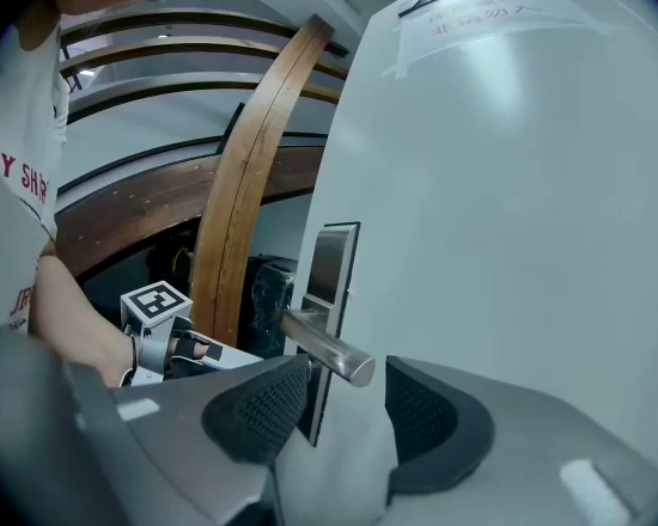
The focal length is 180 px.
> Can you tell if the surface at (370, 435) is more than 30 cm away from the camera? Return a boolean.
false
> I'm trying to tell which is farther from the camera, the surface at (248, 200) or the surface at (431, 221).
the surface at (248, 200)
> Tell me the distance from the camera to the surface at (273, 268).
roughly 114.6 cm
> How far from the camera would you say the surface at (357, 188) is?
roughly 23.5 cm
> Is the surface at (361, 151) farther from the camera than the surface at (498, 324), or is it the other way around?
the surface at (361, 151)
